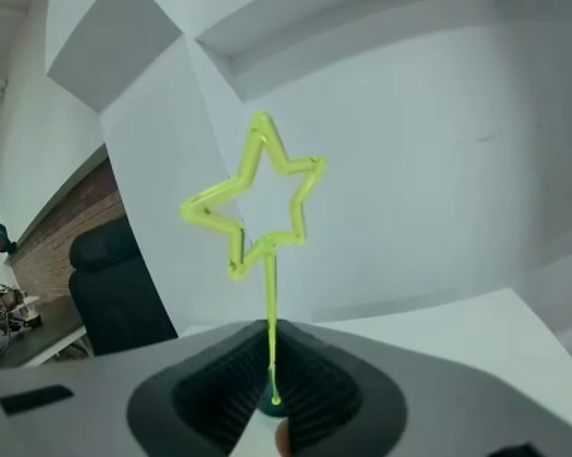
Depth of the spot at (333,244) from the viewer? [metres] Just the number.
0.621
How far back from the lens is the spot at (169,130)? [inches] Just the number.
18.2
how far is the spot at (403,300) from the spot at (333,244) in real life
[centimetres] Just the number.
26.8
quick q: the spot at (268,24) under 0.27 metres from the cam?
Nope.
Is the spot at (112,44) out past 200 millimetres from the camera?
Yep.
